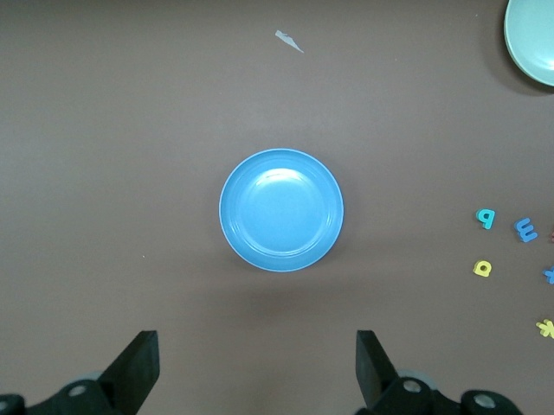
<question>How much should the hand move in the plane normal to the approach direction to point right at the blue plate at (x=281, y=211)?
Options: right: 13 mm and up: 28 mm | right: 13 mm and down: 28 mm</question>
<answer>right: 13 mm and up: 28 mm</answer>
